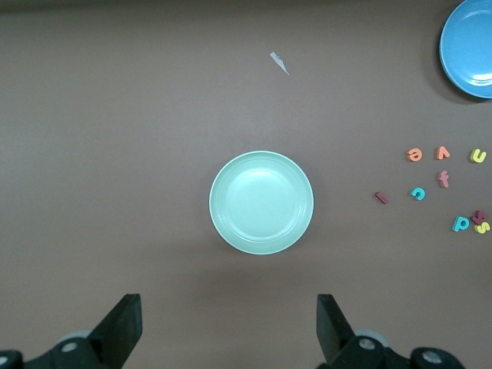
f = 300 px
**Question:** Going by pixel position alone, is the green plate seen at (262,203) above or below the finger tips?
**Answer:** Above

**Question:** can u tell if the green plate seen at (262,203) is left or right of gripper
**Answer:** Right

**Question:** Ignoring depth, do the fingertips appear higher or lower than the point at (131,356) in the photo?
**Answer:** Higher

